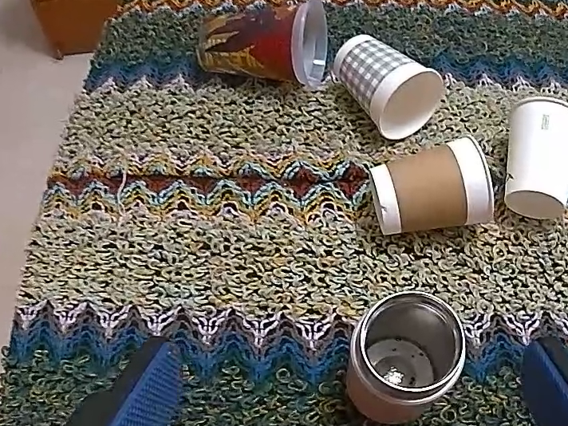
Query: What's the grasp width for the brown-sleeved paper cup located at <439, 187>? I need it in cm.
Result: 6.0 cm.
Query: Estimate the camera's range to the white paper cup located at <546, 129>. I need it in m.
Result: 0.379 m.
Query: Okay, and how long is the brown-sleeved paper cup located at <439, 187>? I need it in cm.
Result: 8.9 cm.
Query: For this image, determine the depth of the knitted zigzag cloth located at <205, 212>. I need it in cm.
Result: 40.3 cm.
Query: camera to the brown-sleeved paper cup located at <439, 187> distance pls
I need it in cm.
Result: 35.4 cm.
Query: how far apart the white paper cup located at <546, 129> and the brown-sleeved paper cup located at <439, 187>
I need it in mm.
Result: 112 mm.
